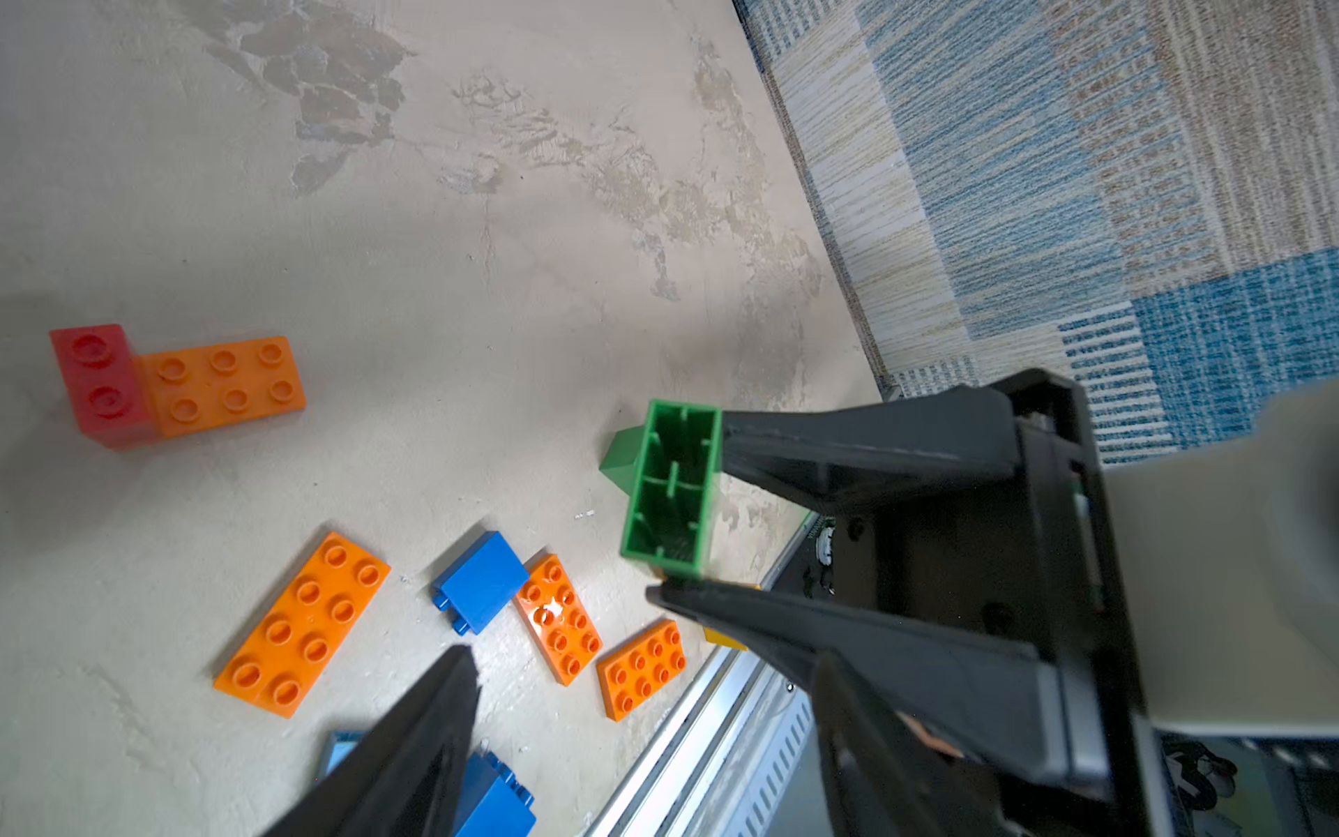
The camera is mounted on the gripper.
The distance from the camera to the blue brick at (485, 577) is 24 cm.
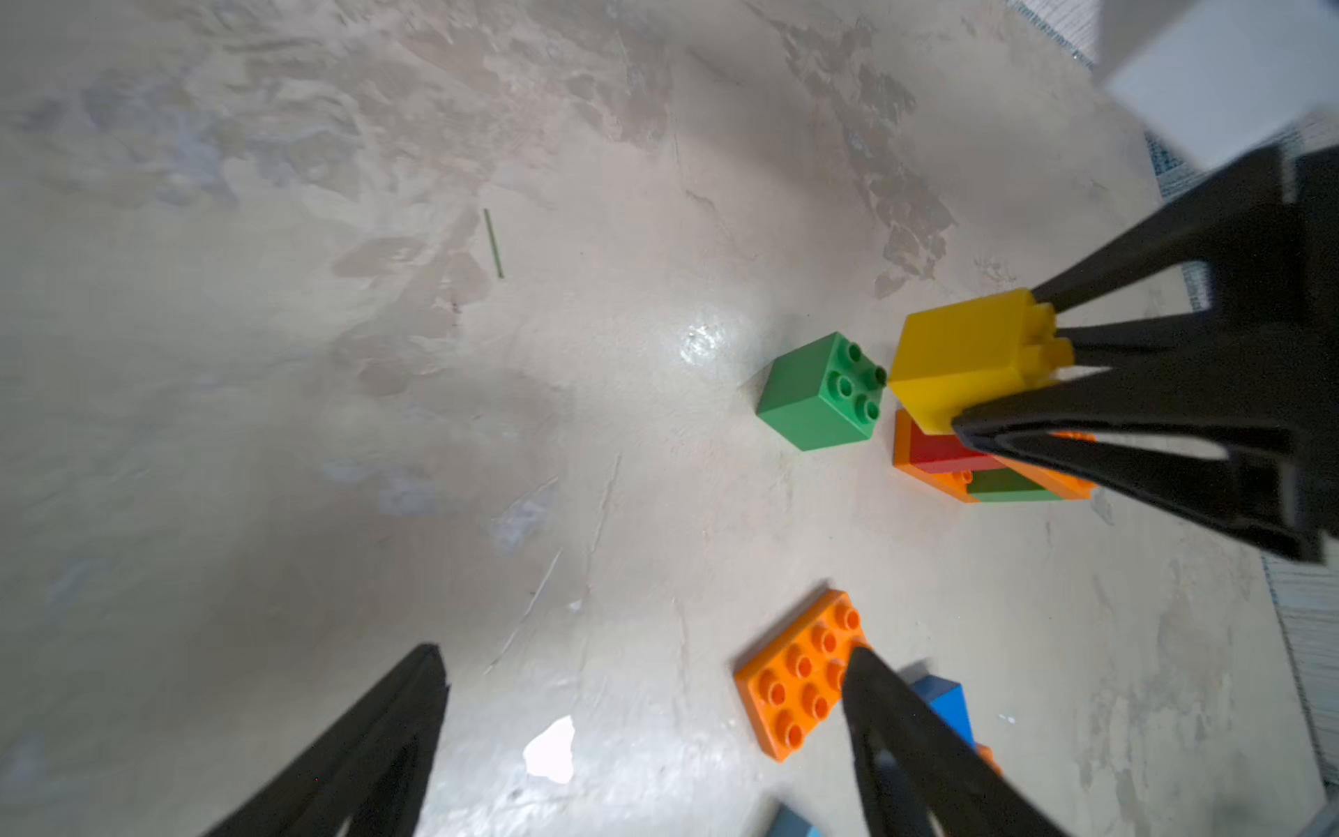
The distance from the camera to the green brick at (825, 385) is 19 cm.
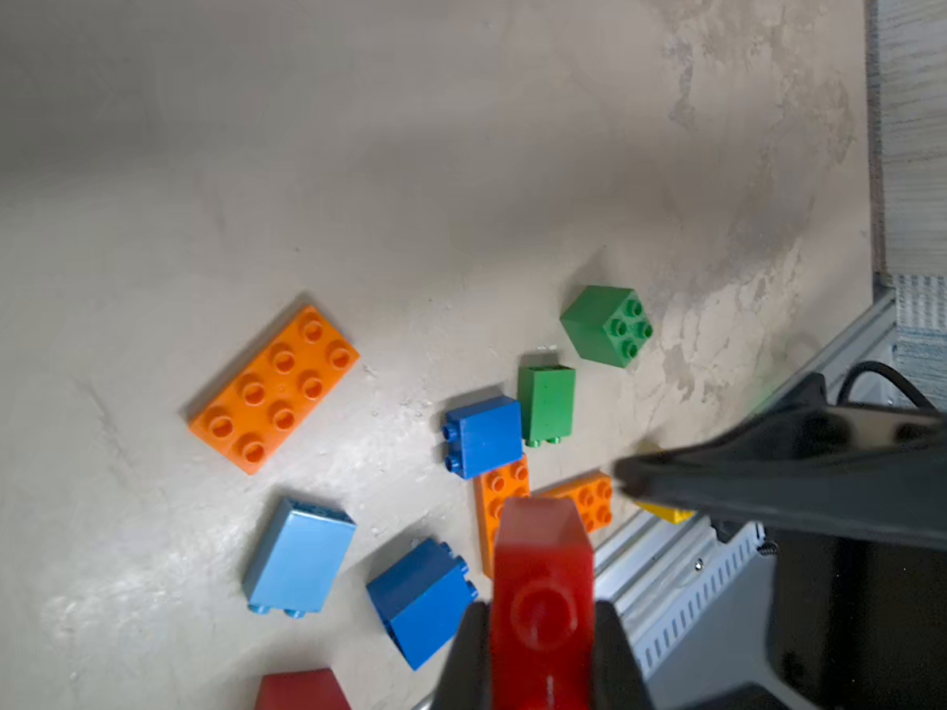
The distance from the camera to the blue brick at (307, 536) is 23 cm.
